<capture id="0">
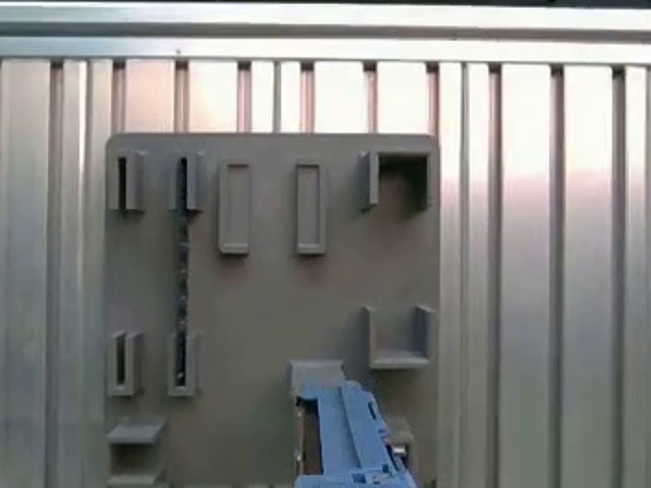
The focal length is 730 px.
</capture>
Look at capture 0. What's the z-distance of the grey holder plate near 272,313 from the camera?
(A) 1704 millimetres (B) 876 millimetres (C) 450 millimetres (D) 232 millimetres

C

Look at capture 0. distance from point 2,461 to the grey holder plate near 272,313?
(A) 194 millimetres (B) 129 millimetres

A

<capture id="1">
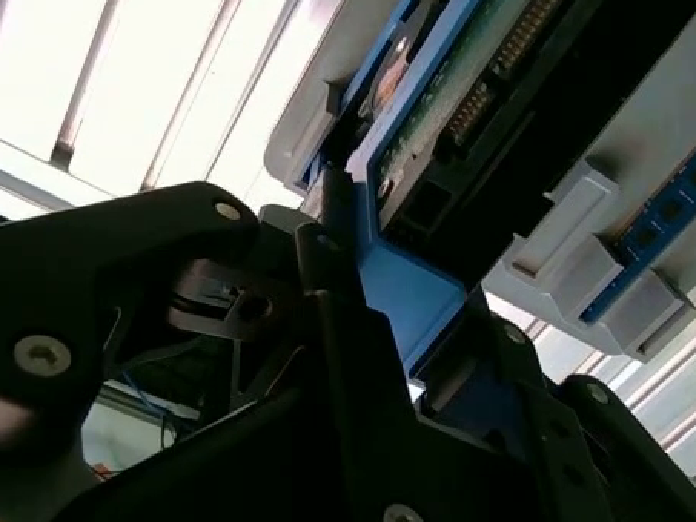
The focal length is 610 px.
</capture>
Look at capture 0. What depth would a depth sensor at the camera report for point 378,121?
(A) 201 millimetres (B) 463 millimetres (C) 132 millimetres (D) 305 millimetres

B

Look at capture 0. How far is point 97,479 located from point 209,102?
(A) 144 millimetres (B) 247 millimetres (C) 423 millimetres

B

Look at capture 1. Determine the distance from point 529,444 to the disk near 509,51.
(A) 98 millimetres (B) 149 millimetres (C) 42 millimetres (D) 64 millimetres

D

